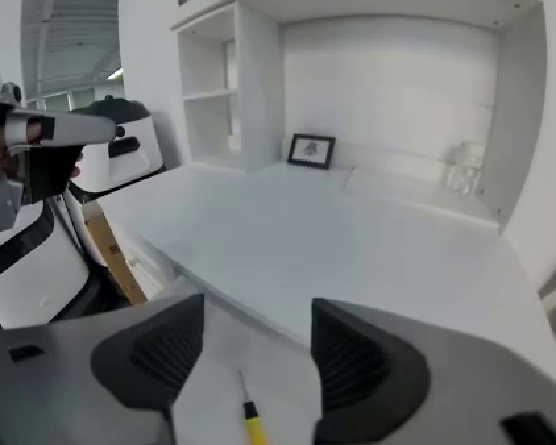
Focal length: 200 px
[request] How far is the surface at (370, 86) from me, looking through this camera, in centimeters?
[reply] Approximately 49.5 centimeters.
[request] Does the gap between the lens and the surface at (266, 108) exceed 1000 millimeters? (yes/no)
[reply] no
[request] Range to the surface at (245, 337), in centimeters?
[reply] 30.2 centimeters.
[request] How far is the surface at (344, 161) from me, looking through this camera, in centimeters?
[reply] Looks like 64.3 centimeters.
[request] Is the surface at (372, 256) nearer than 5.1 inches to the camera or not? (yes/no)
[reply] no
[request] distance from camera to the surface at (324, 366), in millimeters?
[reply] 84 millimeters from the camera.
